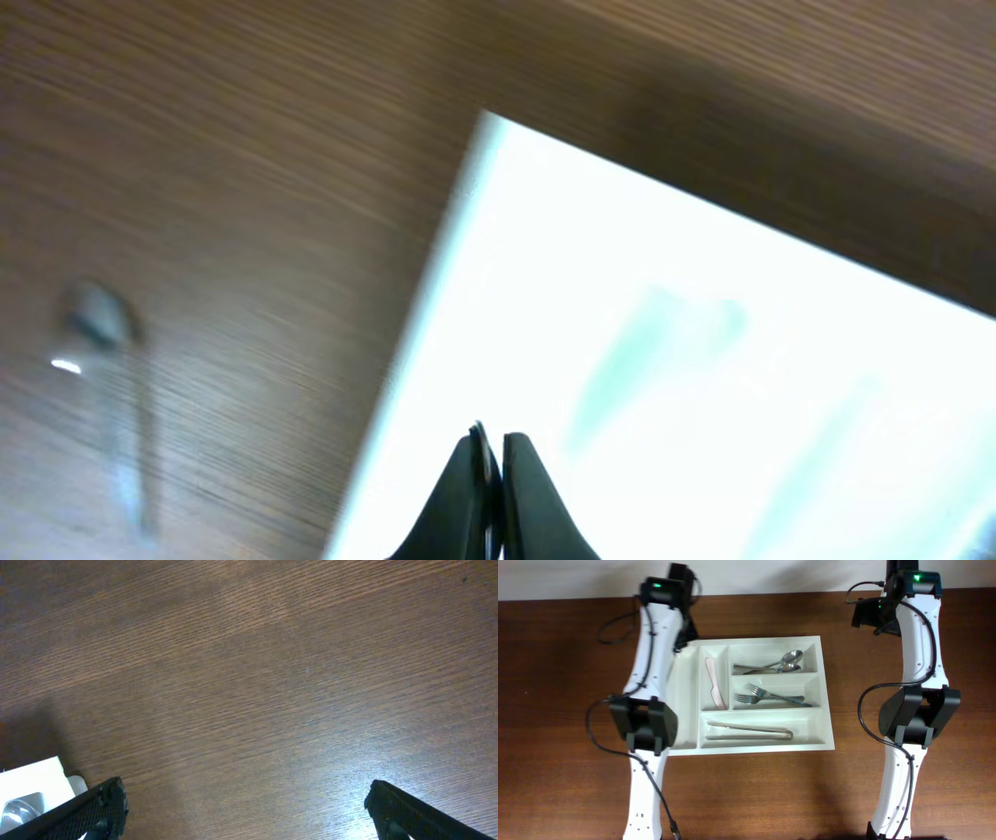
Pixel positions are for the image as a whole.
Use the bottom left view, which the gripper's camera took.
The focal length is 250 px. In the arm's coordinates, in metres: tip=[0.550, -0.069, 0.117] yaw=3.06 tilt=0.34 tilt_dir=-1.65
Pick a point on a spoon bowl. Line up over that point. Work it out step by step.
Spoon bowl: pixel (14, 810)
Spot straight below the gripper: (247, 727)
Error right in the picture: about -0.186 m
Error up in the picture: about -0.065 m
Picture right, in the arm's axes = (cos(yaw), sin(yaw)) = (cos(3.06), sin(3.06)) = (-0.997, 0.082)
Picture up, in the arm's axes = (-sin(yaw), cos(yaw)) = (-0.082, -0.997)
Move = error right * picture right + error up * picture up = -0.186 * (-0.997, 0.082) + (-0.065) * (-0.082, -0.997) = (0.191, 0.050) m
New position = tip + move = (0.550, -0.069) + (0.191, 0.050) = (0.741, -0.019) m
Length of the move = sqrt(0.191^2 + 0.050^2) = 0.197 m
Lined up before moving (within 0.02 m)? 0.197 >= 0.02, so no
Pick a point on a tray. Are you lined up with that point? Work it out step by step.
Tray: pixel (32, 774)
Spot straight below the gripper: (247, 727)
Error right in the picture: about -0.145 m
Error up in the picture: about -0.023 m
Picture right, in the arm's axes = (cos(yaw), sin(yaw)) = (cos(3.06), sin(3.06)) = (-0.997, 0.082)
Picture up, in the arm's axes = (-sin(yaw), cos(yaw)) = (-0.082, -0.997)
Move = error right * picture right + error up * picture up = -0.145 * (-0.997, 0.082) + (-0.023) * (-0.082, -0.997) = (0.146, 0.011) m
New position = tip + move = (0.550, -0.069) + (0.146, 0.011) = (0.696, -0.058) m
Length of the move = sqrt(0.146^2 + 0.011^2) = 0.146 m
Lined up (within 0.02 m)? 0.146 >= 0.02, so no
